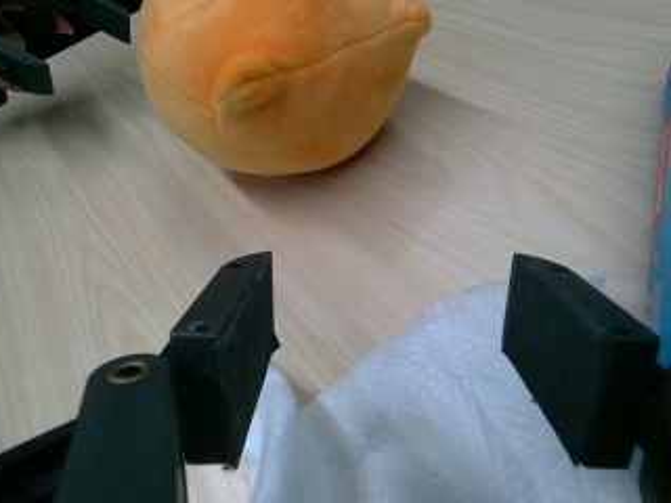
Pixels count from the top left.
**Question:** Tell me the distance between the camera and the white tissue located at (437, 430).
(A) 13.7 centimeters
(B) 65.1 centimeters
(C) 29.9 centimeters
**Answer:** A

**Question:** Tell me the distance between the camera and the point at (187, 206).
(A) 26.5 centimeters
(B) 15.7 centimeters
(C) 44.8 centimeters
(D) 9.3 centimeters
**Answer:** A

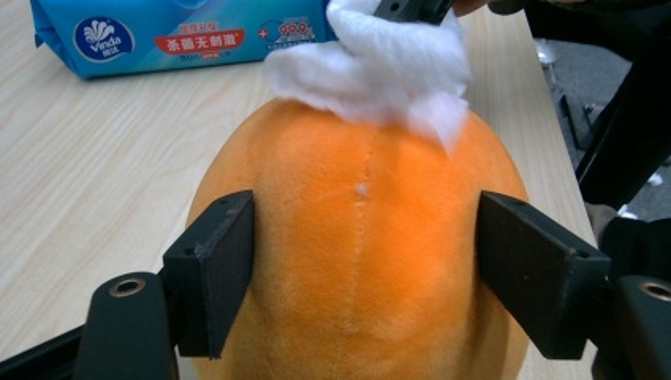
**Question:** Tell me the distance between the camera and the wipe located at (380, 67).
(A) 9.4 centimeters
(B) 14.4 centimeters
**Answer:** A

**Question:** Tell me the distance between the camera and the toy located at (364, 262).
(A) 5.1 centimeters
(B) 7.8 centimeters
**Answer:** B

